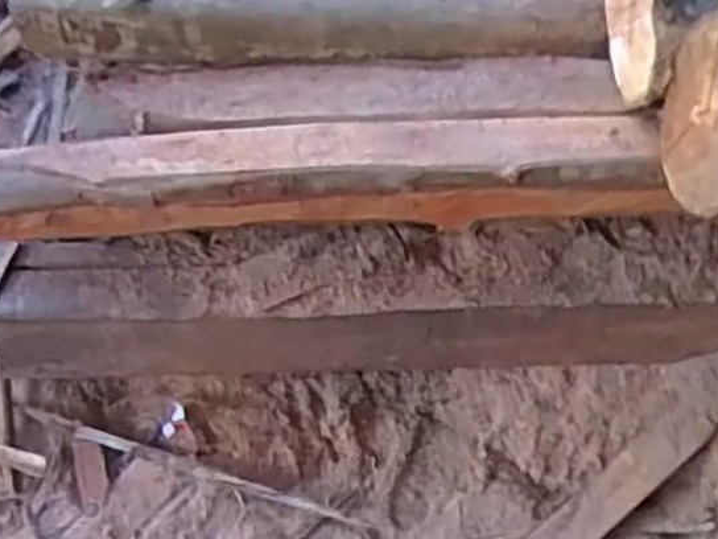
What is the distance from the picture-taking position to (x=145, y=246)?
4.552 feet

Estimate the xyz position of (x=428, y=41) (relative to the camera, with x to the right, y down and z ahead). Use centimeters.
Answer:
(10.1, -33.2, 134.3)

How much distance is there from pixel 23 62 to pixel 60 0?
0.247 metres

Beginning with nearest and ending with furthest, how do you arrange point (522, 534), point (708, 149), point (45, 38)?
point (708, 149) → point (45, 38) → point (522, 534)

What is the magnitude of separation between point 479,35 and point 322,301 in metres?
0.449

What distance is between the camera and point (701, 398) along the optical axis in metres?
1.476

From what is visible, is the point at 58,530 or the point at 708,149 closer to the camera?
the point at 708,149

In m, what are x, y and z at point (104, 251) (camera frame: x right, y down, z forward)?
(-0.381, -0.027, 1.385)

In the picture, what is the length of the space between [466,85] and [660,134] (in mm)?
279

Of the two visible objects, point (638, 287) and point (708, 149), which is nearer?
point (708, 149)

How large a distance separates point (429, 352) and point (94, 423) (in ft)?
1.786

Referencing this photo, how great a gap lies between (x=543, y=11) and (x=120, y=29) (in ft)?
2.005

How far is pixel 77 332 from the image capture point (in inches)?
53.07

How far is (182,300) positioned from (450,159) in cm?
44.2

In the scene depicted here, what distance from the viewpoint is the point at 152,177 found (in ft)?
4.129

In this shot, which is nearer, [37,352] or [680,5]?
[680,5]

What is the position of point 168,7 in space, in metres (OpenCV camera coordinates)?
(-0.275, -0.378, 1.332)

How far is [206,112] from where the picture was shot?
1329 mm

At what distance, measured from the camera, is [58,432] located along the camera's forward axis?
1.439 m

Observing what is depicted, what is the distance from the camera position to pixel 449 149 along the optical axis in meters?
1.248

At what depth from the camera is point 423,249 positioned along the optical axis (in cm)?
137.4

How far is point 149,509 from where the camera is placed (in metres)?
1.413

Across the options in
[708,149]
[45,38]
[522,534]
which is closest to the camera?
[708,149]
